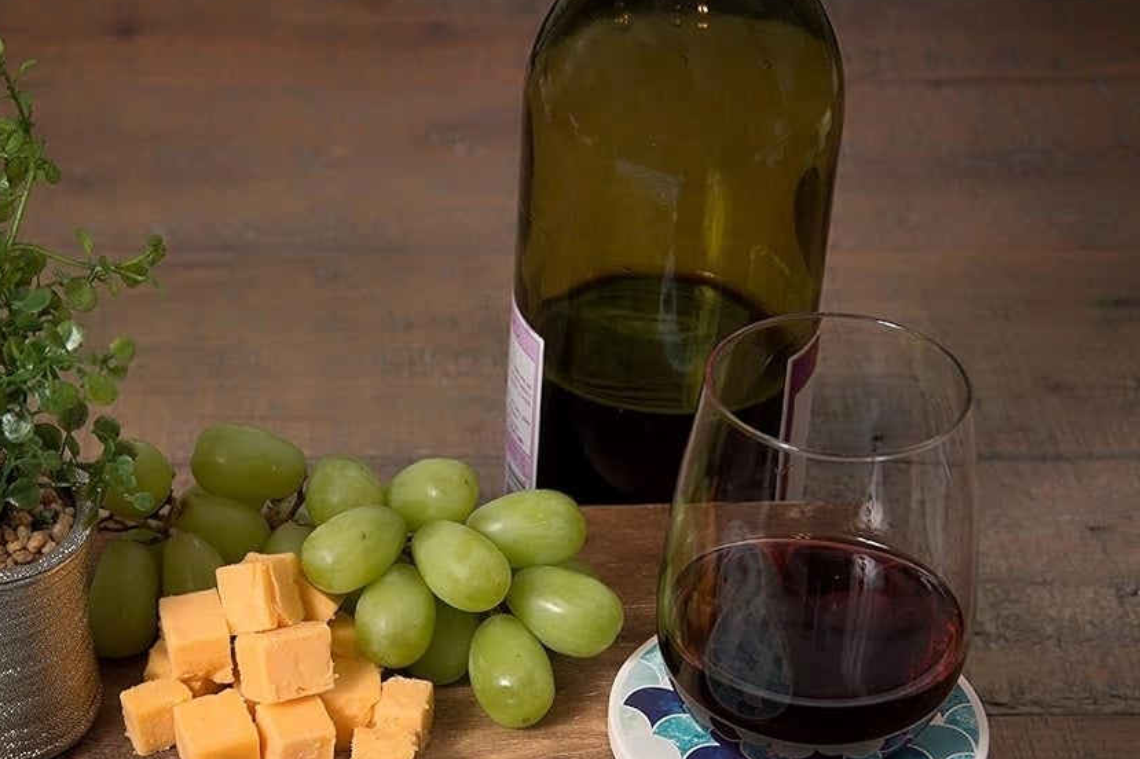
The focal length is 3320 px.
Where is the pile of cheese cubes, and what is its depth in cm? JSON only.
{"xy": [274, 688], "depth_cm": 88.8}
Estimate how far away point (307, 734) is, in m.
0.88
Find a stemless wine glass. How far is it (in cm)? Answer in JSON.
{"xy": [823, 542], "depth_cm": 86.2}
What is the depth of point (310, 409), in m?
1.16
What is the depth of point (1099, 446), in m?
1.14
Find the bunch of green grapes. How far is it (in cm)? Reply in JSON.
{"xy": [374, 558], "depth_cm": 90.5}
